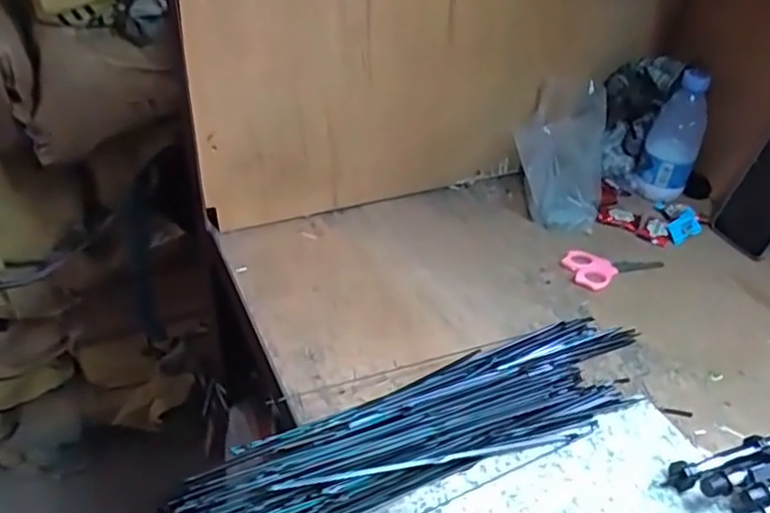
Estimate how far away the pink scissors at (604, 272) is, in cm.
68.8
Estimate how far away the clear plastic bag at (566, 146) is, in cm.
73.4
